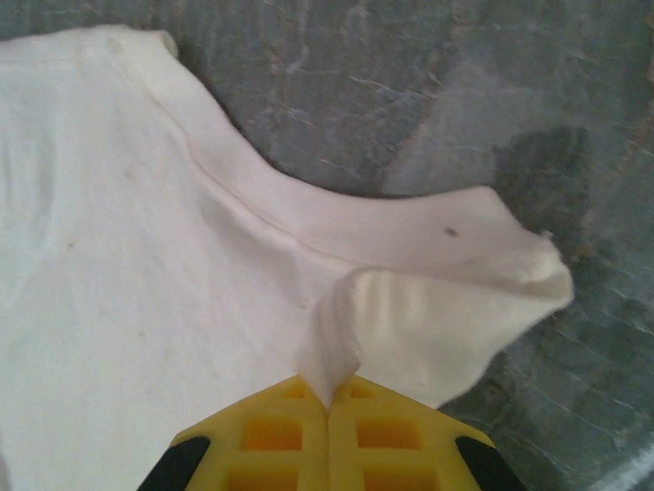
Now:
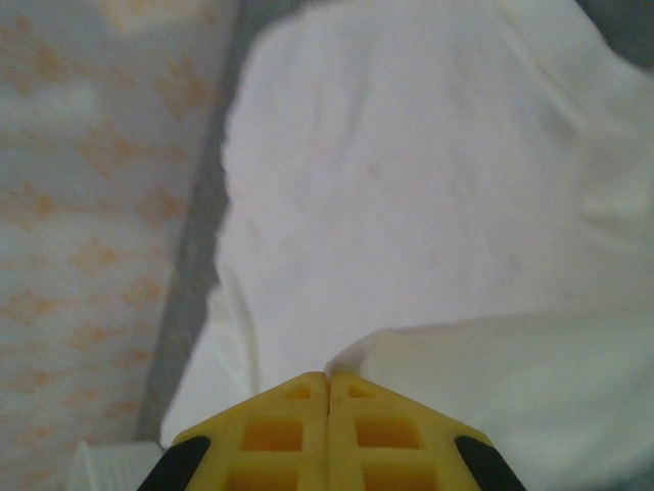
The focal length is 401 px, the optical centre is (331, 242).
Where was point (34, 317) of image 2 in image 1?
out of view
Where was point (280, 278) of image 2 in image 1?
[2, 344]
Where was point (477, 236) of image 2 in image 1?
[160, 289]
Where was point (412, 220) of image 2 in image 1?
[107, 275]
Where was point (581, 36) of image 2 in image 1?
[198, 101]
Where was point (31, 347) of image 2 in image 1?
out of view
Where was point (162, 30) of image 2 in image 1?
out of view
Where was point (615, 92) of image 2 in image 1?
[229, 155]
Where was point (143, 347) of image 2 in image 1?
out of view
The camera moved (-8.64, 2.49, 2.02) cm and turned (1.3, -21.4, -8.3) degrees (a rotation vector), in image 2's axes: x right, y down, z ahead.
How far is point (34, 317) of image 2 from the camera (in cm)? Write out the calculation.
Match in image 1: out of view, so can't triangulate
Estimated depth ≈ 46.9 cm
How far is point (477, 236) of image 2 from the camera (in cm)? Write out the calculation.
Match in image 1: (160, 289)
Lens distortion: small
Without the rotation = (160, 289) rotated by (-1.3, 21.4, 8.3) degrees = (313, 281)
Disparity in x = 313 - 477 = -164 px
Pixels from centre = 313 - 331 = -18 px
Depth = (focal length * move right - pixels from centre * move ahead) / disparity = (401 * (-8.64) - (-18) * 2.02) / (-164) = (-3464.64 - (-36.36)) / (-164) = -3428.28 / (-164) = 20.9 cm
